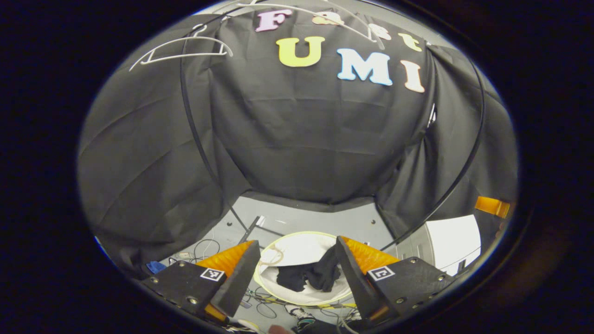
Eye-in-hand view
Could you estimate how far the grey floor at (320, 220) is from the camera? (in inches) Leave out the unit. 47.2
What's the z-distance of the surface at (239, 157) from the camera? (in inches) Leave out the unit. 48.5
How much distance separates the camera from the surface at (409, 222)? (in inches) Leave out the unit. 35.3
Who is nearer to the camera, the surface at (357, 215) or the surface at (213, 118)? surface at (213, 118)
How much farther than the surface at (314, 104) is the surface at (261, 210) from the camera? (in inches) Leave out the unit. 17.6
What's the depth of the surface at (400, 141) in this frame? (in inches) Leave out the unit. 34.9
